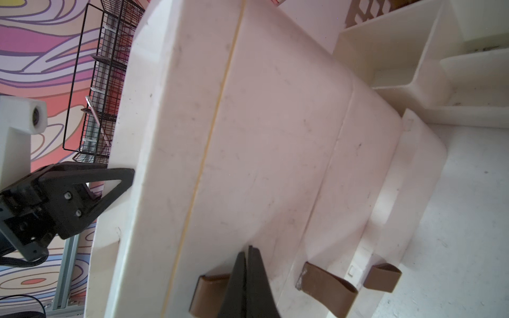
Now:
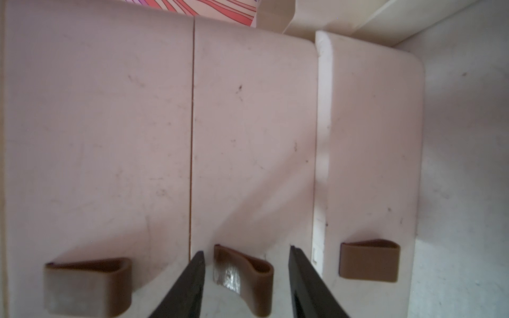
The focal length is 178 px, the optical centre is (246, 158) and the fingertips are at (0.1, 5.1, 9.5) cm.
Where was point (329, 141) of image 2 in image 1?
[395, 198]
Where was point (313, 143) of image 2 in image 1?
[377, 193]
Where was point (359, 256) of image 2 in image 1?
[379, 275]
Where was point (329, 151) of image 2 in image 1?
[392, 205]
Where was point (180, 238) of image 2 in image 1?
[290, 257]
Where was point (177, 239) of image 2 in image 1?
[288, 257]
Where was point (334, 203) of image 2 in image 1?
[380, 241]
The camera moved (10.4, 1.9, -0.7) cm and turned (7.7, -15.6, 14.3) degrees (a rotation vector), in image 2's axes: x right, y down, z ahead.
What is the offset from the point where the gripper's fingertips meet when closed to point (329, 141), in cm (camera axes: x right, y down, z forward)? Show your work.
In image 1: (395, 198)
Lens distortion: small
Corrected for the turn = (395, 198) rotated by (-7.7, 15.6, -14.3) degrees = (525, 182)
Parallax in x = 525 - 329 = 196 px
Pixels from centre = 525 - 246 = 279 px
Depth = (focal length * move right - pixels from centre * move ahead) / parallax = (178 * 10.4 - 279 * (-0.7)) / 196 = (1851.2 - (-195.3)) / 196 = 2046.5 / 196 = 10.4 cm
Right of the camera = (x - centre x) * depth / focal length = (329 - 246) * 10.4 / 178 = 4.8 cm
Down from the camera = (y - centre y) * depth / focal length = (141 - 158) * 10.4 / 178 = -1.0 cm
From the fingertips = (right, down, depth) - fingertips = (4.8, -1.0, 10.4) - (0.1, 5.1, 9.5) = (4.7, -6.1, 0.9) cm
Between the fingers? no
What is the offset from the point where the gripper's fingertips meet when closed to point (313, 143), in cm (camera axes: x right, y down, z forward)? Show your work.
In image 1: (377, 193)
Lens distortion: small
Corrected for the turn = (377, 193) rotated by (-7.7, 15.6, -14.3) degrees = (490, 181)
Parallax in x = 490 - 313 = 177 px
Pixels from centre = 490 - 246 = 244 px
Depth = (focal length * move right - pixels from centre * move ahead) / parallax = (178 * 10.4 - 244 * (-0.7)) / 177 = (1851.2 - (-170.8)) / 177 = 2022 / 177 = 11.4 cm
Right of the camera = (x - centre x) * depth / focal length = (313 - 246) * 11.4 / 178 = 4.3 cm
Down from the camera = (y - centre y) * depth / focal length = (143 - 158) * 11.4 / 178 = -1.0 cm
From the fingertips = (right, down, depth) - fingertips = (4.3, -1.0, 11.4) - (0.1, 5.1, 9.5) = (4.2, -6.1, 1.9) cm
Between the fingers? no
